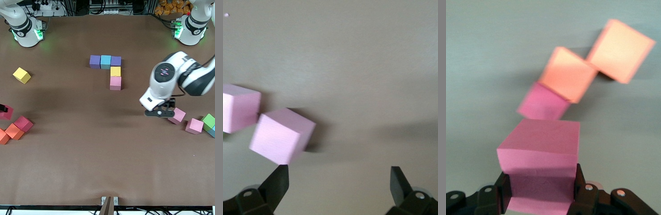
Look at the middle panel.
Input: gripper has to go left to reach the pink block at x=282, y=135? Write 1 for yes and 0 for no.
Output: 1
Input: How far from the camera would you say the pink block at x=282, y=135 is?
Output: around 0.243 metres
